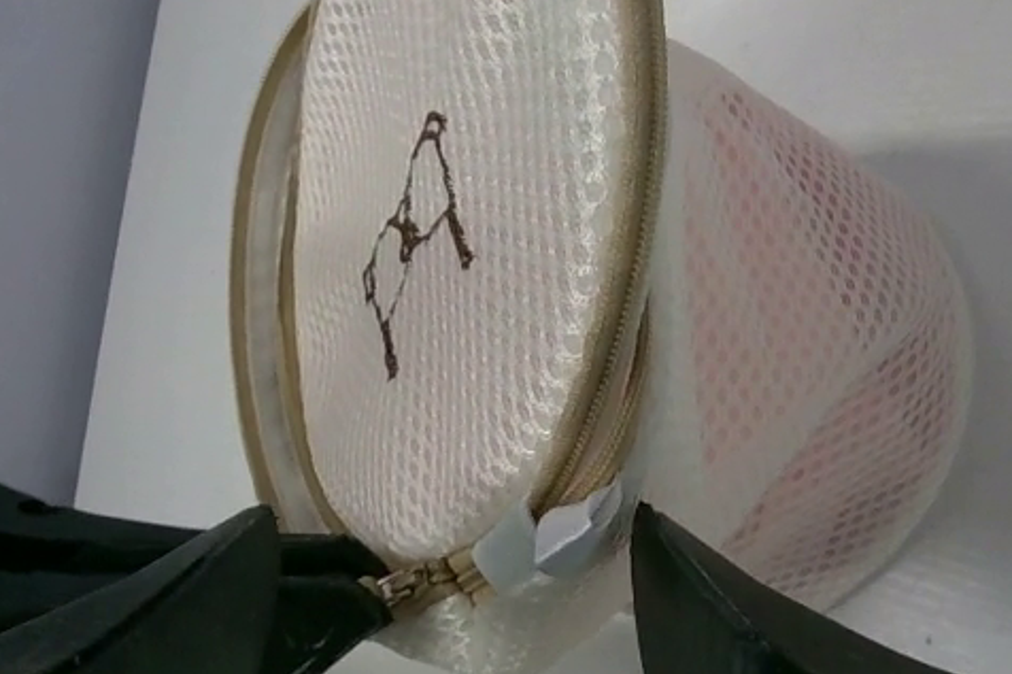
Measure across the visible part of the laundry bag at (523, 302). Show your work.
Real span ≈ 20.6 cm
Endpoints: (232, 302), (964, 302)
Span in the image = 964 - 232 = 732 px
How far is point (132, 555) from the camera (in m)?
0.18
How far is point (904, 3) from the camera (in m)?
0.25
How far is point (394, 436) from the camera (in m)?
0.18
